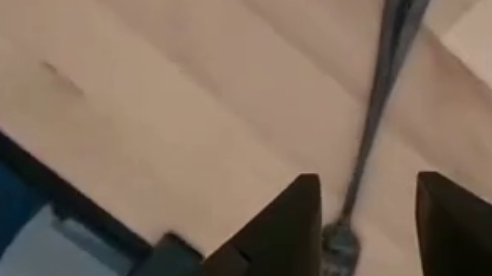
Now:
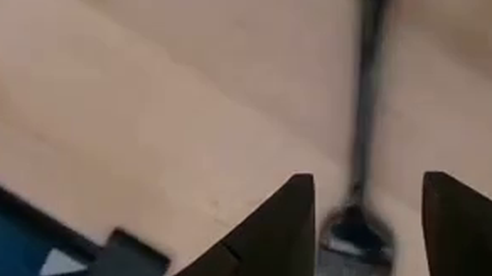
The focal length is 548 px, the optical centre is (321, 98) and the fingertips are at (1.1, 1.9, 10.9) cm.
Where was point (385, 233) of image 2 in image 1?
[357, 241]
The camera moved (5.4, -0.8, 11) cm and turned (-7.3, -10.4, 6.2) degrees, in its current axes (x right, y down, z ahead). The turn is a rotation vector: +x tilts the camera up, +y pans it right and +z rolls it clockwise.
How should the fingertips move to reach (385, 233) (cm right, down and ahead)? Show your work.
In image 1: (357, 241)
Lens distortion: small
Without the rotation = (357, 241) rotated by (7.3, 10.4, -6.2) degrees = (469, 162)
Disparity in x = 469 - 385 = 84 px
Pixels from centre = 469 - 321 = 148 px
Depth = (focal length * move right - pixels from centre * move ahead) / disparity = (548 * 5.4 - 148 * 11) / 84 = (2959.2 - 1628) / 84 = 1331.2 / 84 = 15.8 cm
Right of the camera = (x - centre x) * depth / focal length = (385 - 321) * 15.8 / 548 = 1.8 cm
Down from the camera = (y - centre y) * depth / focal length = (233 - 98) * 15.8 / 548 = 3.9 cm
Offset = (right, down, depth) - fingertips = (1.8, 3.9, 15.8) - (1.1, 1.9, 10.9) = (0.7, 2.0, 4.9) cm
Between the fingers? no
